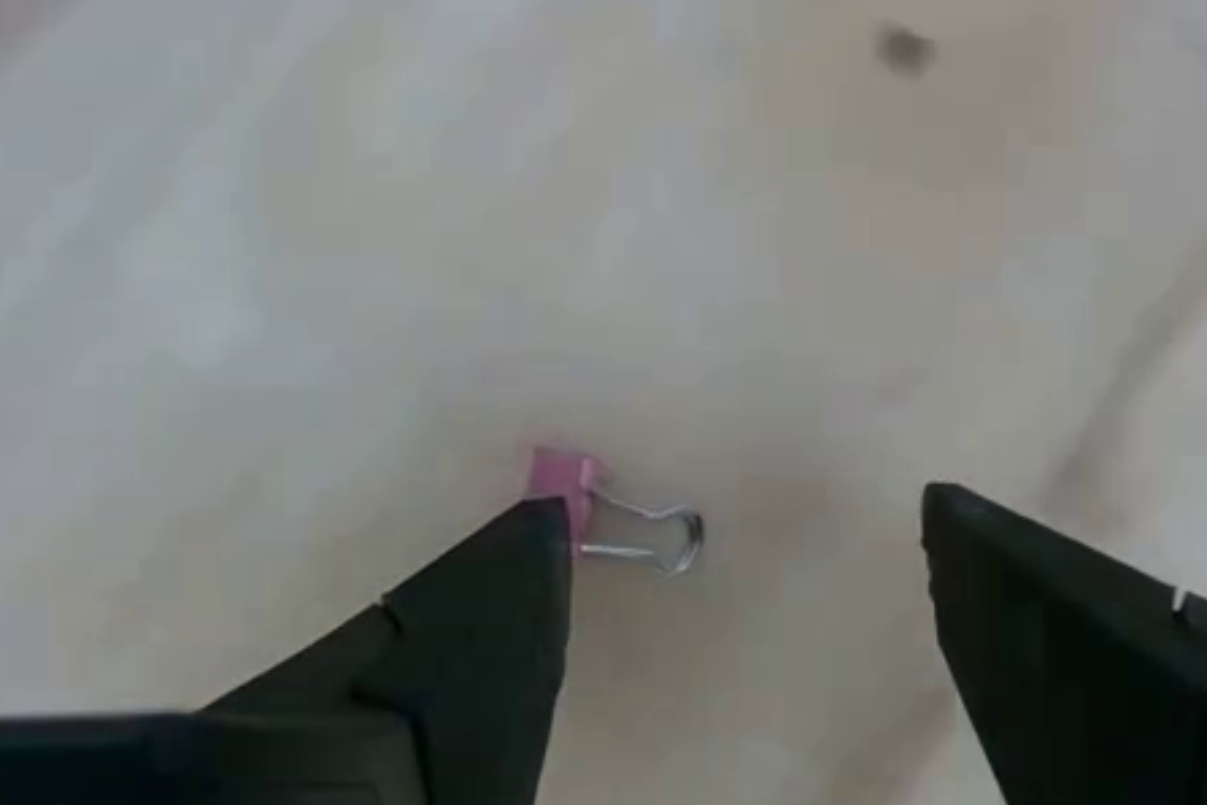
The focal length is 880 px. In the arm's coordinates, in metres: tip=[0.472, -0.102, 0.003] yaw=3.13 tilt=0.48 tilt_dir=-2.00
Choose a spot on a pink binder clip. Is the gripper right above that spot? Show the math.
Pink binder clip: at (565, 476)
Where the gripper would land: (723, 510)
Offset right in the image ≈ -0.021 m
Offset up in the image ≈ 0.006 m
Image right, in the arm's axes = (cos(yaw), sin(yaw)) = (cos(3.13), sin(3.13)) = (-1.000, 0.012)
Image up, in the arm's axes = (-sin(yaw), cos(yaw)) = (-0.012, -1.000)
Move = offset right * image right + offset up * image up = -0.021 * (-1.000, 0.012) + 0.006 * (-0.012, -1.000) = (0.021, -0.006) m
New position = tip + move = (0.472, -0.102) + (0.021, -0.006) = (0.493, -0.108) m
Length of the move = sqrt(0.021^2 + (-0.006)^2) = 0.022 m
Lined up (within 0.02 m)? 0.022 >= 0.02, so no
